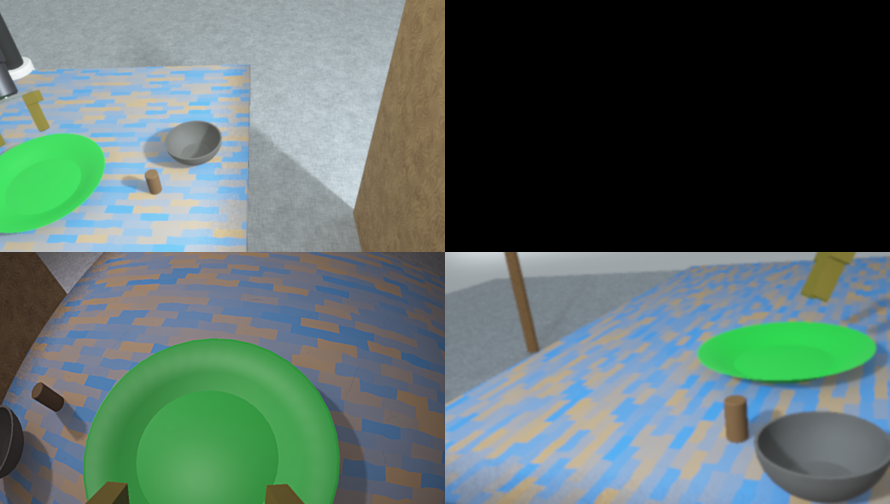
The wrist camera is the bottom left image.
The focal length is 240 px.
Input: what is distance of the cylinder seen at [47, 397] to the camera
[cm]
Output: It's 23.0 centimeters away.
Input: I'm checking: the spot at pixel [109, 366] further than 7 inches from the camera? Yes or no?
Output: Yes.
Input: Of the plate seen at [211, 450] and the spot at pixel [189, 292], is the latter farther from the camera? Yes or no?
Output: Yes.
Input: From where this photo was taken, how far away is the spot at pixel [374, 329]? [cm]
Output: 26.0 centimeters from the camera.
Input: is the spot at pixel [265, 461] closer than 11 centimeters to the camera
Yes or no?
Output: No.
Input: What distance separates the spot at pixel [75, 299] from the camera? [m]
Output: Close to 0.378 meters.
